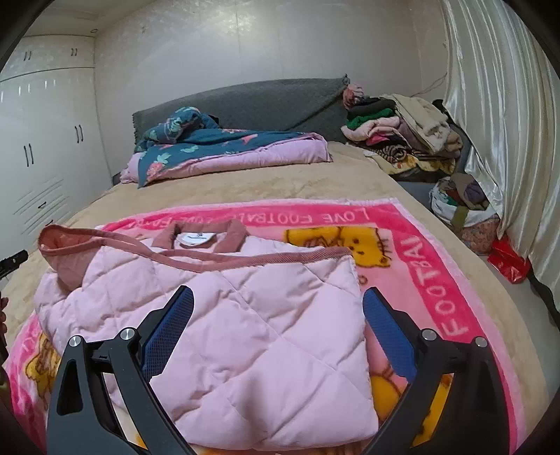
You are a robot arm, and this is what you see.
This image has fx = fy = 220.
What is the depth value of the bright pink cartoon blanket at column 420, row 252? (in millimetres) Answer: Somewhere near 382 millimeters.
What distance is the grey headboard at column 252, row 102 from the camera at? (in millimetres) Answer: Close to 1668 millimeters.
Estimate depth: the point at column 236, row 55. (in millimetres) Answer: 1566 millimeters, roughly.
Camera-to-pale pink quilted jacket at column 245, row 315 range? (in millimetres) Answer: It's roughly 195 millimeters from the lens.
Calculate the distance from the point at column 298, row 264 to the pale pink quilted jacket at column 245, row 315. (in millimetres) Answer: That's roughly 79 millimeters.
